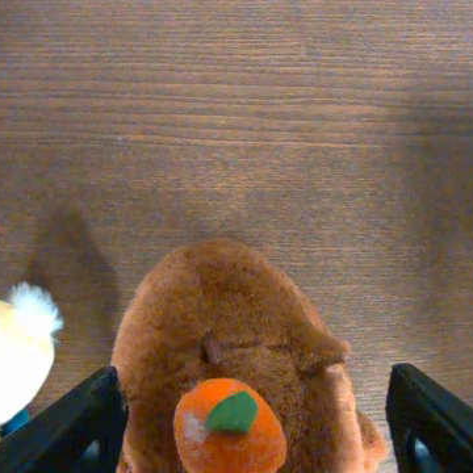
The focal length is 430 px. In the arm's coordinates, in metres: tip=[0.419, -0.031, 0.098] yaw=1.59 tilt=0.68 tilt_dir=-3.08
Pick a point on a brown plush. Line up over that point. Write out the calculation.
Brown plush: pixel (222, 321)
Where the gripper would land: (255, 388)
Offset right in the picture ≈ -0.011 m
Offset up in the picture ≈ 0.015 m
Picture right, in the arm's axes = (cos(yaw), sin(yaw)) = (cos(1.59), sin(1.59)) = (-0.019, 1.000)
Picture up, in the arm's axes = (-sin(yaw), cos(yaw)) = (-1.000, -0.019)
Move = offset right × picture right + offset up × picture up = -0.011 × (-0.019, 1.000) + 0.015 × (-1.000, -0.019) = (-0.015, -0.011) m
Goal = tip + move = (0.419, -0.031) + (-0.015, -0.011) = (0.404, -0.042) m
Length of the move = √((-0.015)² + (-0.011)²) = 0.019 m
Already lined up (within 0.02 m)? 0.019 < 0.02, so yes
